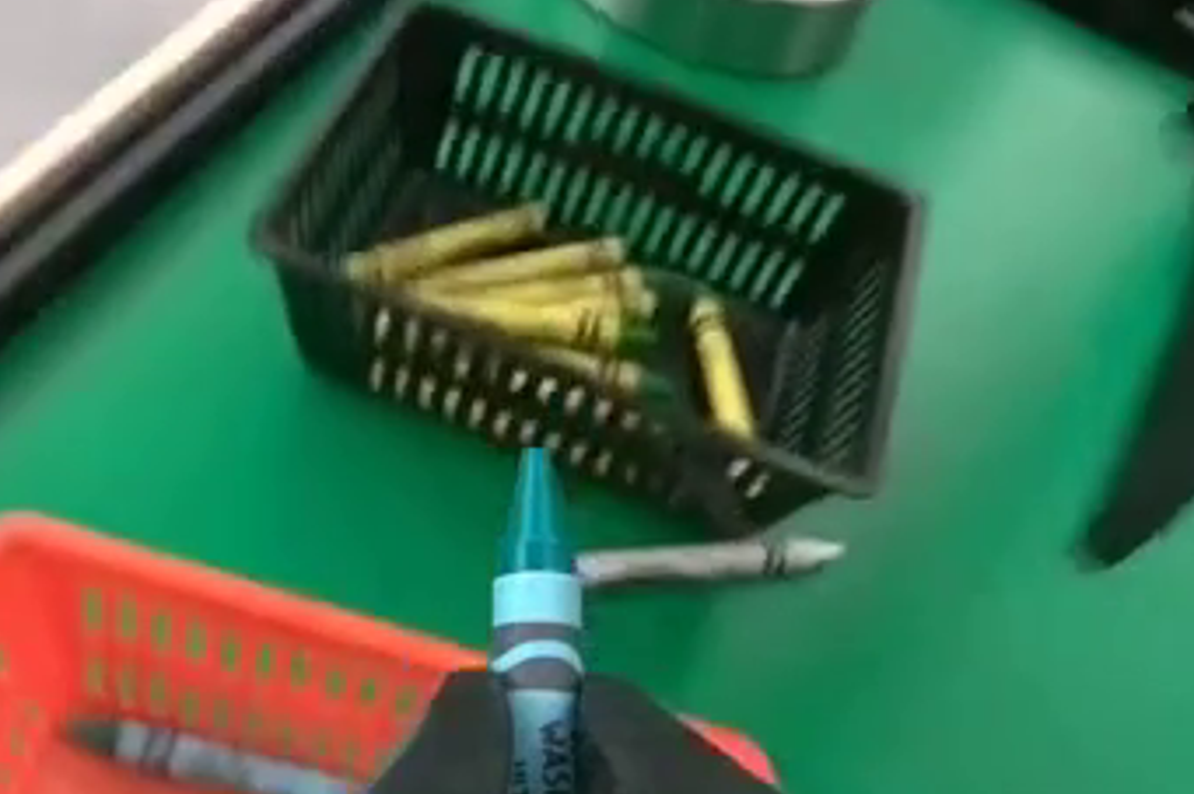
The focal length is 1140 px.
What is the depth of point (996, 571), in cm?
31.9
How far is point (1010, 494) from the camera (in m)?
0.335
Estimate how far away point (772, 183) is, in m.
0.320
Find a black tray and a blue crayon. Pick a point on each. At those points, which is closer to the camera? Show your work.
Black tray: pixel (849, 239), depth ≈ 32.1 cm
Blue crayon: pixel (530, 603), depth ≈ 10.8 cm
Depths: 10.8 < 32.1
Closer to the camera: blue crayon
